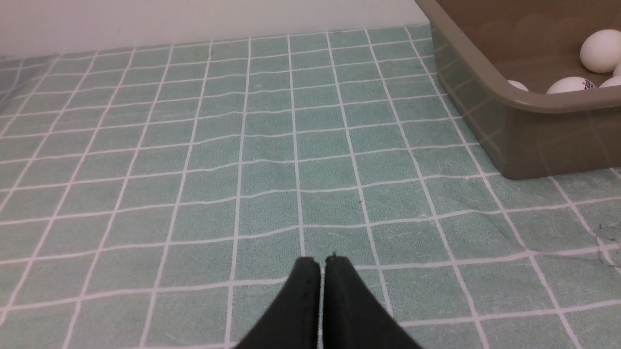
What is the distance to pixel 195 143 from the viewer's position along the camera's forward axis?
388mm

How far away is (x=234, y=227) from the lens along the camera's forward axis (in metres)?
0.311

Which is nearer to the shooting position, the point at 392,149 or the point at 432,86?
the point at 392,149

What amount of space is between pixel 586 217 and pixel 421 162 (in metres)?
0.118

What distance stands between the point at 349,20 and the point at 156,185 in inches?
12.99

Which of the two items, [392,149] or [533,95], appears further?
[392,149]

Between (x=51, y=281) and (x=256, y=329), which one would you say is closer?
(x=256, y=329)

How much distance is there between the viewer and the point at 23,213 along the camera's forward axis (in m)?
0.333

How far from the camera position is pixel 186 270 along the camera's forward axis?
0.285m

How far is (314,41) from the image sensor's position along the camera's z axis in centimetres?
52.6

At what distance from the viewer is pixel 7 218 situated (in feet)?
1.081

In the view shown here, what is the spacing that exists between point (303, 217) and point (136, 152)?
0.559 ft

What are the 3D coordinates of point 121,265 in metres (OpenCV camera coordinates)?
(-0.126, 0.057, 0.291)

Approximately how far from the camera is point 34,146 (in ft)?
1.301

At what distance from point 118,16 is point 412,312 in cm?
47.6

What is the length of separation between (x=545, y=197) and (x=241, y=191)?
222 millimetres

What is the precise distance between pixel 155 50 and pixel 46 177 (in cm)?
22.8

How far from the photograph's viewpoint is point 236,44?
0.532 m

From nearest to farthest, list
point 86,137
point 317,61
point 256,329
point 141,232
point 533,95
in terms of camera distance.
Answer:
point 256,329
point 533,95
point 141,232
point 86,137
point 317,61

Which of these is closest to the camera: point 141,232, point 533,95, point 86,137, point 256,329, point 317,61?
point 256,329

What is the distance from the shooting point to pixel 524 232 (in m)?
0.291

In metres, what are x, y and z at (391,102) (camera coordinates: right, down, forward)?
(0.076, -0.074, 0.419)

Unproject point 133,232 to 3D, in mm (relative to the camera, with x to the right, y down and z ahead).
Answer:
(-127, 38, 313)
